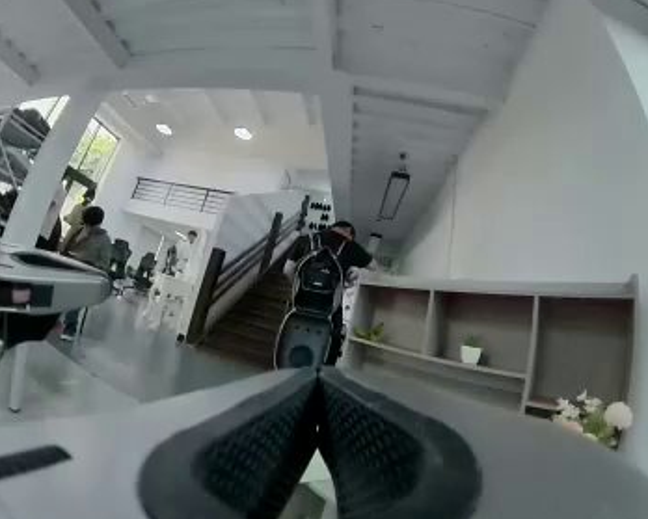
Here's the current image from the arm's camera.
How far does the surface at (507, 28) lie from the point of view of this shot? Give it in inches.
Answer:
It's 46.6 in away.
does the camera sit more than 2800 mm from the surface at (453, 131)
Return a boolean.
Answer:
false
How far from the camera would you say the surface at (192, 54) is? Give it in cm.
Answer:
Depth: 190.1 cm.
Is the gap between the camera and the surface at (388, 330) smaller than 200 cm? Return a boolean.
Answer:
true
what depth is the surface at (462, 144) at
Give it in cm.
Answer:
It's about 237.5 cm away.
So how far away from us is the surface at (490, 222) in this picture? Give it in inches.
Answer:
About 66.2 in.
